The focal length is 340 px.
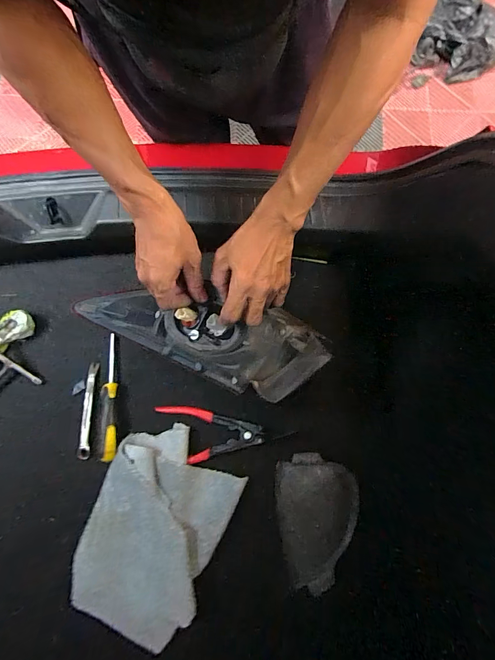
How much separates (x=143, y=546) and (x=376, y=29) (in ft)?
2.187

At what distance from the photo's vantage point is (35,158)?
90.1cm

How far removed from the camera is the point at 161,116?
556 millimetres

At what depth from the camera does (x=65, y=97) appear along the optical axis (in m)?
0.325

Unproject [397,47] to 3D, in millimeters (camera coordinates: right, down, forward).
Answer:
(133, -252, 269)

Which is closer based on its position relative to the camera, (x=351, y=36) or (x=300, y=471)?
(x=351, y=36)

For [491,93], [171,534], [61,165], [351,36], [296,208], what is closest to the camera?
[351,36]

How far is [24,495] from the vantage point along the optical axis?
0.567 m

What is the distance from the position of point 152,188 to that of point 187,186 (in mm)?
159

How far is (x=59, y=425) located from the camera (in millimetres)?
598

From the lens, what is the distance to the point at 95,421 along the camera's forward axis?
22.95 inches

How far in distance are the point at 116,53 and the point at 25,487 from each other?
64.9 cm

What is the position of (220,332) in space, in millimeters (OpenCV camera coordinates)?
(-36, 0, 482)

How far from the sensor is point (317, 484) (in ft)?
1.764

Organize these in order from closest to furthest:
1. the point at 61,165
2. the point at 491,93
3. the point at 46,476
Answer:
the point at 46,476 → the point at 61,165 → the point at 491,93

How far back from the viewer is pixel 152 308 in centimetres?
55.4

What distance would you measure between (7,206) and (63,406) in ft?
1.115

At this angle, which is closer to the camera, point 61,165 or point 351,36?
point 351,36

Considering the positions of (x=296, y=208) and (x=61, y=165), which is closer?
(x=296, y=208)

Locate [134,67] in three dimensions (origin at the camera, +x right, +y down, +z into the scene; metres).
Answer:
(-0.165, -0.386, 0.472)

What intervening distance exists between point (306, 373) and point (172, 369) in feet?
0.855

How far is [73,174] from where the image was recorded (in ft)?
1.889

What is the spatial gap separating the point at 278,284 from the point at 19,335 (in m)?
0.455
